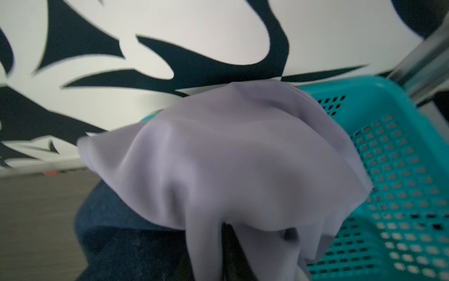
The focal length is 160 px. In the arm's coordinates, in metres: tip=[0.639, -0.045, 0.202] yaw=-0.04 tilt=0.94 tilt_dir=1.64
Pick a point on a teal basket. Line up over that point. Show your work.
Teal basket: pixel (392, 241)
Spot straight below the gripper: (213, 231)
Error right in the image ≈ 0.207 m
Error up in the image ≈ -0.014 m
Image right, in the arm's axes = (cos(yaw), sin(yaw)) = (cos(-0.04), sin(-0.04)) = (0.999, -0.040)
Image up, in the arm's axes = (-sin(yaw), cos(yaw)) = (0.040, 0.999)
Move = error right × image right + error up × image up = 0.207 × (0.999, -0.040) + (-0.014) × (0.040, 0.999) = (0.206, -0.022) m
Goal = tip + move = (0.639, -0.045) + (0.206, -0.022) = (0.845, -0.067) m
Distance to move = √(0.206² + (-0.022)²) = 0.207 m
Lined up before moving (within 0.02 m)? 0.207 ≥ 0.02, so no
